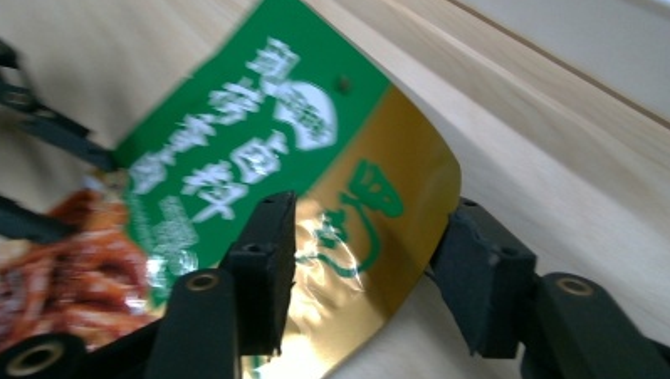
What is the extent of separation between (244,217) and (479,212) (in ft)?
0.32

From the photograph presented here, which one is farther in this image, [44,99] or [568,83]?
[44,99]

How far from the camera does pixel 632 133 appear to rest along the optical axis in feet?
0.40

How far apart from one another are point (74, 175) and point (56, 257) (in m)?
0.05

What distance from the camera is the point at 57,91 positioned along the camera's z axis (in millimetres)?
245

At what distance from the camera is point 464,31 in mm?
155

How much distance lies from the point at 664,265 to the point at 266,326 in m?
0.12

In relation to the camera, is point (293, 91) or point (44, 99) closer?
point (293, 91)

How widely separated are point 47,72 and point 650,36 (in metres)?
0.33

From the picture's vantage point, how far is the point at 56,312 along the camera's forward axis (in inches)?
6.45

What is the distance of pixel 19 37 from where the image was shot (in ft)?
0.94

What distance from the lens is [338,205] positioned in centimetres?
14.3

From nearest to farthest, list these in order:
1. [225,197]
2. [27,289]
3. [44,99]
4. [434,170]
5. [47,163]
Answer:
[434,170] < [225,197] < [27,289] < [47,163] < [44,99]

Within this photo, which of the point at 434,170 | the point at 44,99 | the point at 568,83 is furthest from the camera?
the point at 44,99

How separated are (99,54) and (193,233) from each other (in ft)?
0.56

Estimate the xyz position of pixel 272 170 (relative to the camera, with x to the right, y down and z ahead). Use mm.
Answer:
(-27, -8, 156)

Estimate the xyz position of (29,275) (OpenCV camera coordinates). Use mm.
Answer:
(-155, 44, 181)

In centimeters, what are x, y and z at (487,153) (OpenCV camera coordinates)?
(5.6, -1.3, 13.6)

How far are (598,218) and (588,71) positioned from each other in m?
0.05

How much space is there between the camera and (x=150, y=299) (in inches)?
5.90

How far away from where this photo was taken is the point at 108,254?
166 mm

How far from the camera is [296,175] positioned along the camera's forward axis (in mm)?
152

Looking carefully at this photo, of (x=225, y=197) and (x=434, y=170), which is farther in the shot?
(x=225, y=197)
